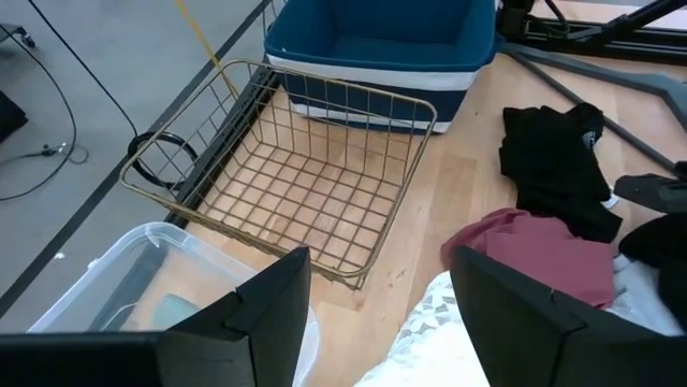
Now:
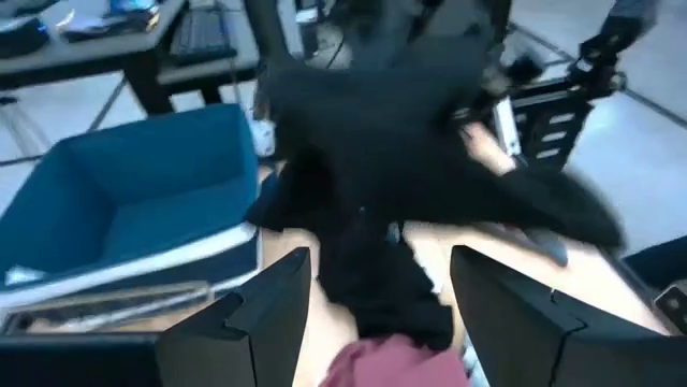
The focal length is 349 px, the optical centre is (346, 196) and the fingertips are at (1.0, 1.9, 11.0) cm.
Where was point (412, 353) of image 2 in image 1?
[566, 233]
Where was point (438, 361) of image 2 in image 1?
[592, 245]
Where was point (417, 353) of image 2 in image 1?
[570, 235]
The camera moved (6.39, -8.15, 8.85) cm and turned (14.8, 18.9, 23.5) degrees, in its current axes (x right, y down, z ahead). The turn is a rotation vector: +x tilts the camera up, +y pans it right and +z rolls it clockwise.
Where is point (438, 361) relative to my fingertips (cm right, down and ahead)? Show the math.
In image 1: (592, 245)
Lens distortion: small
Without the rotation = (592, 245) rotated by (-14.8, -18.9, -23.5) degrees = (471, 254)
Shift in y = 254 − 361 = -107 px
Pixels from centre = 254 − 196 = 58 px
Depth = (focal length × move down − pixels from centre × move ahead) / shift = (349 × (-8.15) − 58 × 8.85) / (-107) = (-2844.35 − 513.3) / (-107) = -3357.65 / (-107) = 31.4 cm
Right of the camera = (x − centre x) × depth / focal length = (438 − 346) × 31.4 / 349 = 8.3 cm
Down from the camera = (y − centre y) × depth / focal length = (361 − 196) × 31.4 / 349 = 14.8 cm
From the fingertips = (right, down, depth) − fingertips = (8.3, 14.8, 31.4) − (1.0, 1.9, 11.0) = (7.3, 12.9, 20.4) cm
Between the fingers? no
